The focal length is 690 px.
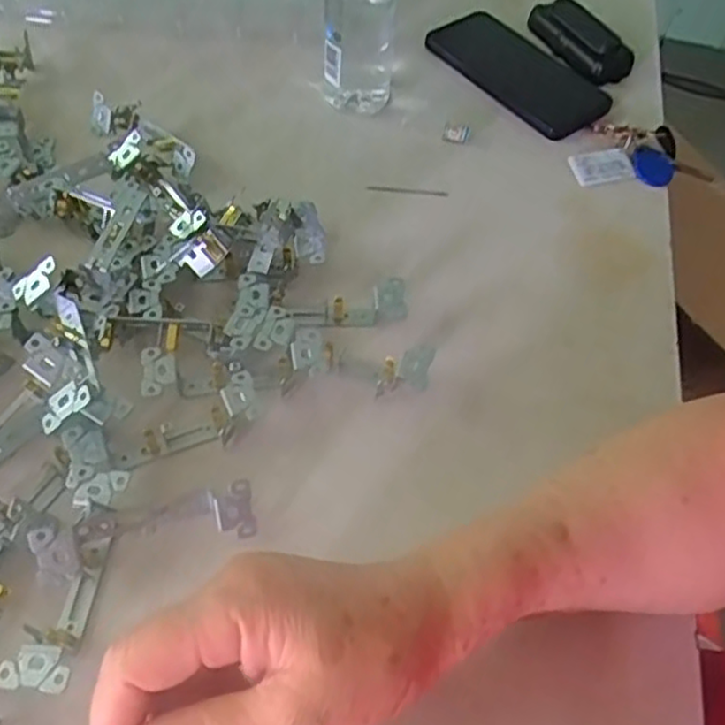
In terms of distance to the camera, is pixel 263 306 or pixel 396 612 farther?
pixel 263 306

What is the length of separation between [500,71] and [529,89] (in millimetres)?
31

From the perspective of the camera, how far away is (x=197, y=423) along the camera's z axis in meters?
0.405

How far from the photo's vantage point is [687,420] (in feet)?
1.143

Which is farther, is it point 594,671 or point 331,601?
point 594,671

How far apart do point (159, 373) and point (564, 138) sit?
1.244ft

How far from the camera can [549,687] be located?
33.8 cm

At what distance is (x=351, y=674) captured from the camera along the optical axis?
0.794 feet

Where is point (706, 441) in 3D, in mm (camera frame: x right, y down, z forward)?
(167, 38, 334)

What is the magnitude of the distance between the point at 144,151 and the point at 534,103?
0.318 m

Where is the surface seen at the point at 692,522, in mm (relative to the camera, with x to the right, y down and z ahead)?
(150, 73, 314)

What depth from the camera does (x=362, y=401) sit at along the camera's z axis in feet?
1.373

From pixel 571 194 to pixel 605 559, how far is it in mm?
323

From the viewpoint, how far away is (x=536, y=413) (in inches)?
16.80

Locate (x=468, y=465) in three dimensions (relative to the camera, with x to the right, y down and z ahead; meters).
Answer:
(0.062, 0.061, 0.407)

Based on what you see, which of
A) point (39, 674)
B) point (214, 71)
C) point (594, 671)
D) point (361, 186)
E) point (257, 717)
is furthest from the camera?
point (214, 71)

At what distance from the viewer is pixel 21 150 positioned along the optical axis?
1.634 ft

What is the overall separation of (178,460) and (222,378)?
0.057 meters

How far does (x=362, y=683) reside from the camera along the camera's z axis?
0.795 feet

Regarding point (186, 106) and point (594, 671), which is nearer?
point (594, 671)

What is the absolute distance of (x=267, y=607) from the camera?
0.244 metres

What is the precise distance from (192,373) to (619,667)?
0.288 metres

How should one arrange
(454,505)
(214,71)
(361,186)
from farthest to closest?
(214,71)
(361,186)
(454,505)
